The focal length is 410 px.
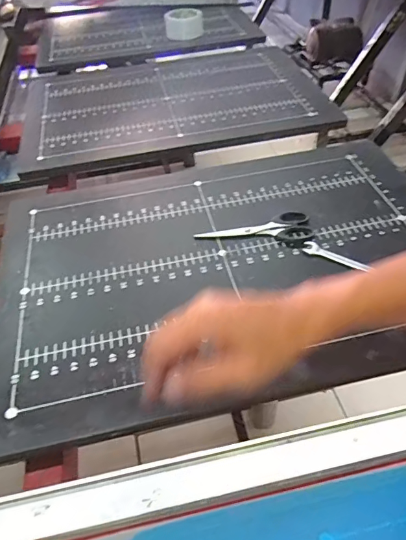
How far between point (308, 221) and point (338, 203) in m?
0.066

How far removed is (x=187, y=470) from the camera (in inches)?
12.90

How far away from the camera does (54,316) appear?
47.8 centimetres

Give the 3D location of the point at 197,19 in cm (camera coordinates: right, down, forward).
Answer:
(-1.5, -70.6, 115.5)

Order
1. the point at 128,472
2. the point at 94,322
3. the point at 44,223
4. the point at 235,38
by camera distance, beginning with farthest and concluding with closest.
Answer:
1. the point at 235,38
2. the point at 44,223
3. the point at 94,322
4. the point at 128,472

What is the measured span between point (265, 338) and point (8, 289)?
0.360 meters

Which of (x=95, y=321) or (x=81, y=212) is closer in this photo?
(x=95, y=321)

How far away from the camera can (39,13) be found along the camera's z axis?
52.50 inches

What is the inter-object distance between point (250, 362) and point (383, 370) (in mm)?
204

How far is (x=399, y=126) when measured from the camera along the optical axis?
8.178 feet

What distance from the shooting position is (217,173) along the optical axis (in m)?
0.658

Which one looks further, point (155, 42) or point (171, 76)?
point (155, 42)

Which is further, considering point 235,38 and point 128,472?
point 235,38

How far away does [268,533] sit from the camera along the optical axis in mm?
314

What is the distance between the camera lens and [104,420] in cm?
38.4

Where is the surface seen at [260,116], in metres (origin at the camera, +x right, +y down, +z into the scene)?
(0.111, -0.295, 0.792)

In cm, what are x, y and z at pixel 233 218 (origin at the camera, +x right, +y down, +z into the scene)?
(4.3, -7.3, 58.6)

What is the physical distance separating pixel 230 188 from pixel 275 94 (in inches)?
14.00

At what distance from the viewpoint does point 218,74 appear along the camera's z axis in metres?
0.952

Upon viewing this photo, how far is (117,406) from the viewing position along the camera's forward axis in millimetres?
393

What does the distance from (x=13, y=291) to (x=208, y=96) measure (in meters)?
0.591

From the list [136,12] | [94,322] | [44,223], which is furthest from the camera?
[136,12]

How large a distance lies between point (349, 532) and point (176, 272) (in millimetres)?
317
